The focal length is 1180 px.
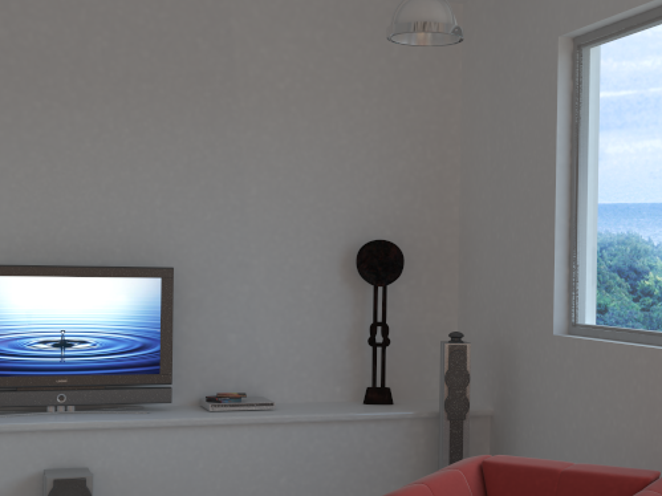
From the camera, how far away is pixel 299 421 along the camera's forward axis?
7.44 meters

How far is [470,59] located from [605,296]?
94.1 inches

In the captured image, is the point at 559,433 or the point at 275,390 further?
the point at 275,390

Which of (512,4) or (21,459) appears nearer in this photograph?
(21,459)

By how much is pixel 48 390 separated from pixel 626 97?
12.9ft

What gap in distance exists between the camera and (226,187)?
799cm

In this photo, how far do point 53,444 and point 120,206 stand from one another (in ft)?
5.33

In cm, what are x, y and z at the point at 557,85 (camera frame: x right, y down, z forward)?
(137, -98, 704)

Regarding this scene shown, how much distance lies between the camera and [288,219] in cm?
811

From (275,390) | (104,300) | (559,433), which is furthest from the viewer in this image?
(275,390)

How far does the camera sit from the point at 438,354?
8.41 meters

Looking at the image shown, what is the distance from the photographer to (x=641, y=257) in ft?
20.7

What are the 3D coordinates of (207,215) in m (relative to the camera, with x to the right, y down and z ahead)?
(-0.82, -0.21, 7.95)

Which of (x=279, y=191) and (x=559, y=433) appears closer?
(x=559, y=433)

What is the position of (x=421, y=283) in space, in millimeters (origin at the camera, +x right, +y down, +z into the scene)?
(646, 252, 8377)

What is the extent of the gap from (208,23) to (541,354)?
3118mm

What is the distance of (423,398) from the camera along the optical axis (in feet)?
27.5

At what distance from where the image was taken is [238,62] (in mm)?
8022

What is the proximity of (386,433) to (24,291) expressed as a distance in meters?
2.44

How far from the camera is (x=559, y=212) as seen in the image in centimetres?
704

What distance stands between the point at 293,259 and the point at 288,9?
5.58 feet

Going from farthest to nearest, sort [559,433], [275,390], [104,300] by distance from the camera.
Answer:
[275,390] > [104,300] > [559,433]

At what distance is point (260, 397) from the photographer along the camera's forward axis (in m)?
7.97
